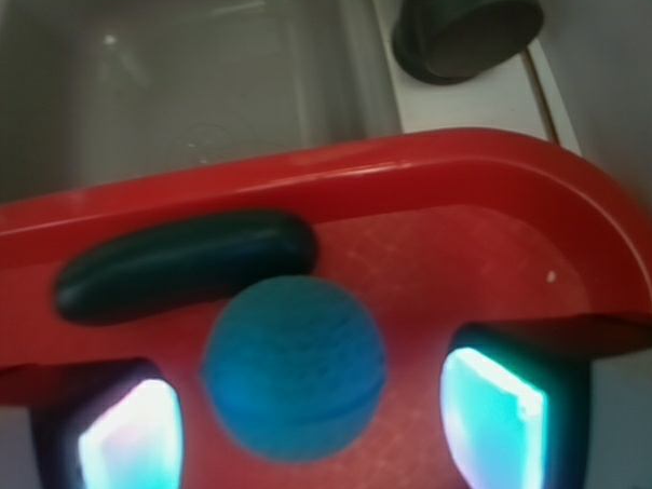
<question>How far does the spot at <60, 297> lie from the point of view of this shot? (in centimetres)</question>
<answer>8.3 centimetres</answer>
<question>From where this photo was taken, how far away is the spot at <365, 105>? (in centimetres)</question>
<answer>11.9 centimetres</answer>
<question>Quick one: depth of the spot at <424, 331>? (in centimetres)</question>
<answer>9.6 centimetres</answer>
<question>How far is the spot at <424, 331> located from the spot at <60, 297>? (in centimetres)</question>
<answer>9.5 centimetres</answer>
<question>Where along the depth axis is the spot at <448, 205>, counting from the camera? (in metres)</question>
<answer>0.103 metres</answer>
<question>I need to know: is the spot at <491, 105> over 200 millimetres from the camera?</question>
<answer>No</answer>
